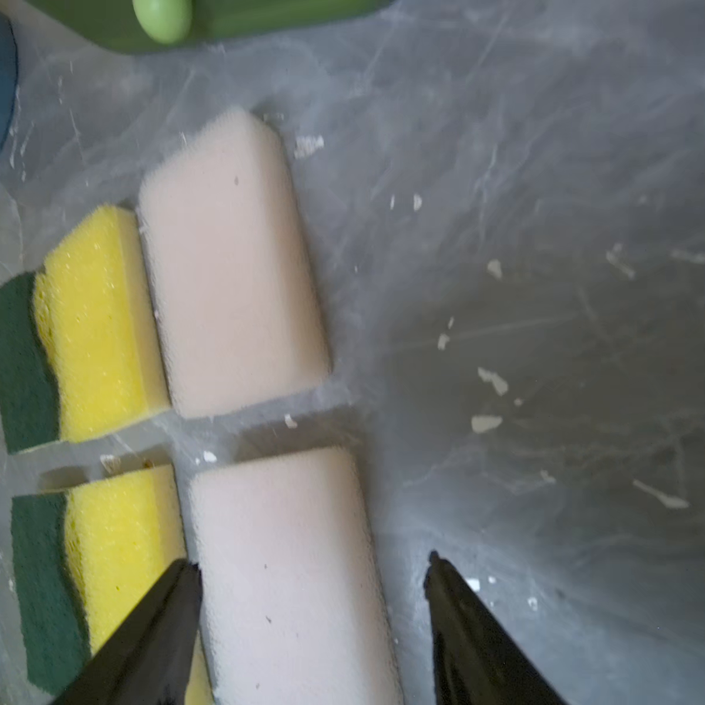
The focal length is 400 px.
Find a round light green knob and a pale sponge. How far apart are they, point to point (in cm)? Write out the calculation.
Round light green knob: at (163, 30), depth: about 17.9 cm
Pale sponge: at (225, 248), depth: about 16.5 cm
Offset in the image plane: about 10.0 cm
Depth offset = 17.9 - 16.5 = 1.4 cm
Distance = sqrt(offset in the image plane^2 + depth offset^2) = sqrt(10.0^2 + 1.4^2) = 10.1 cm
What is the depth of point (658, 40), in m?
0.111
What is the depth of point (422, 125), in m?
0.146
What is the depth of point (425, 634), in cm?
14.5
